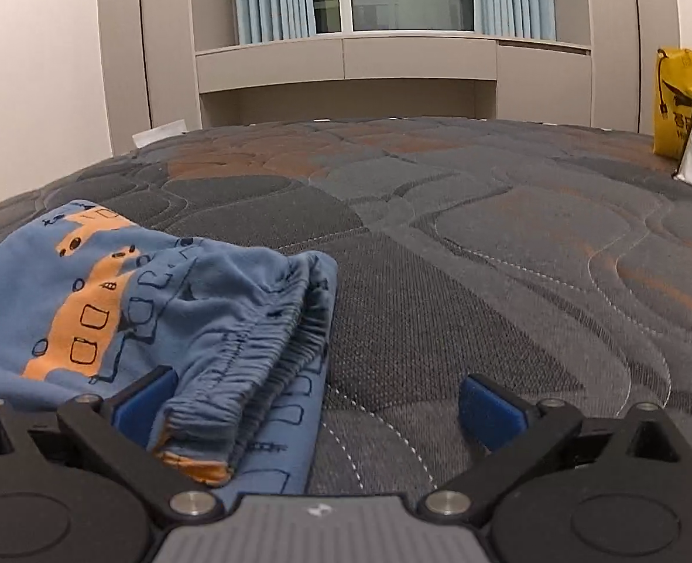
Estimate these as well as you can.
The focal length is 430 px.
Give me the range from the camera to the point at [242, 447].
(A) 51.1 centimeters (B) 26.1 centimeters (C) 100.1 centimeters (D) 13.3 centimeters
D
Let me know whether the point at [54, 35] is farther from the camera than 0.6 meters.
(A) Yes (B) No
A
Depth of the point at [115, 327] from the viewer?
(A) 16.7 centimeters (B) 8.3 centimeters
A
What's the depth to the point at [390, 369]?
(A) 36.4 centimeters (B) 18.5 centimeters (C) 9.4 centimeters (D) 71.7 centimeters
B
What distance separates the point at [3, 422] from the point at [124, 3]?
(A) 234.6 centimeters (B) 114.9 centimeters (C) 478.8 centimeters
A
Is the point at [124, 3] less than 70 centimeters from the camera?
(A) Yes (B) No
B
